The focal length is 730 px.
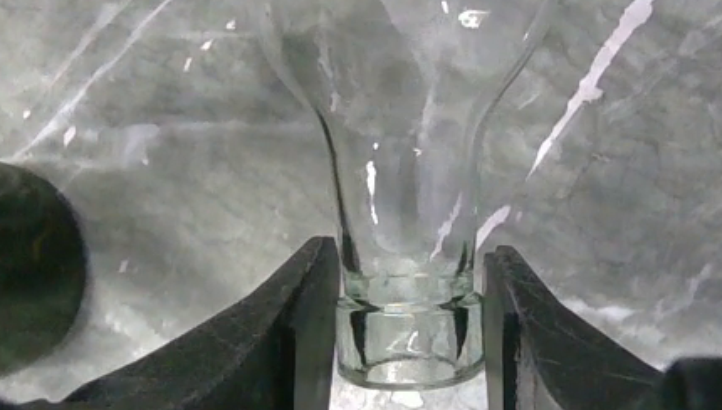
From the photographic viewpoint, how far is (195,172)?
0.242 m

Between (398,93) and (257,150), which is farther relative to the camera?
(257,150)

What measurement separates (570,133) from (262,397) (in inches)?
5.23

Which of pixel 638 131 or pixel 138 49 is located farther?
pixel 138 49

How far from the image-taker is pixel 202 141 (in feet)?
0.790

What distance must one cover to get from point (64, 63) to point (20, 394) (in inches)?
4.61

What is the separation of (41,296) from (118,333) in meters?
0.028

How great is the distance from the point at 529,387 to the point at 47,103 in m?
0.228

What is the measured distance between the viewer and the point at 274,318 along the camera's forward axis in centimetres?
10.3

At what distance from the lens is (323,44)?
12.8cm

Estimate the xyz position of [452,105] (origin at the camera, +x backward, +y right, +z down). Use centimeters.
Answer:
(-13.1, 1.7, -1.8)

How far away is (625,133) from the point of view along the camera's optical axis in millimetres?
190

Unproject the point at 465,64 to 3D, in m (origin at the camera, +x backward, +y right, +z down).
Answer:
(-0.128, 0.019, -0.025)

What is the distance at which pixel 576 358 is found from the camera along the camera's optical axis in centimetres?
8.4

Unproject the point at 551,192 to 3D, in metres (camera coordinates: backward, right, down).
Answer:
(-0.199, 0.053, -0.004)

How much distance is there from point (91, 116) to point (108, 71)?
0.017 m

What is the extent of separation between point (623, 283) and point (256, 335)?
0.128 m

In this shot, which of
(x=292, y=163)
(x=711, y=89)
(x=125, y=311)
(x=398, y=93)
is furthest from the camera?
(x=125, y=311)

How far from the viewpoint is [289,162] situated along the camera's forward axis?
0.229 meters

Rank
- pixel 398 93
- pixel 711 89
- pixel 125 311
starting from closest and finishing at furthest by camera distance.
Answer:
pixel 398 93, pixel 711 89, pixel 125 311

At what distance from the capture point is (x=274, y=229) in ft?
0.762

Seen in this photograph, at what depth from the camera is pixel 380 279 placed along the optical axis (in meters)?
0.140

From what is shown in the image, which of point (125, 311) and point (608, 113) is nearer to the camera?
point (608, 113)
